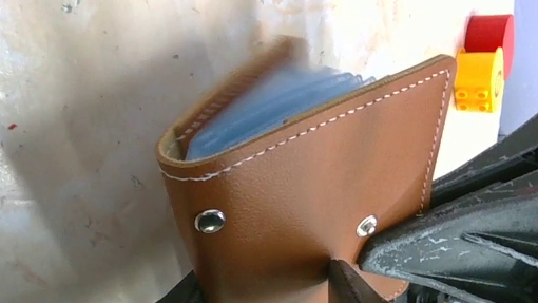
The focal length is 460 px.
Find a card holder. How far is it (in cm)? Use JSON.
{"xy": [283, 202], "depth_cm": 11.5}
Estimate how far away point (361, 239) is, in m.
0.15
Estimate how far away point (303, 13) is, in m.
0.19
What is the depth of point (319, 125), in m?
0.11
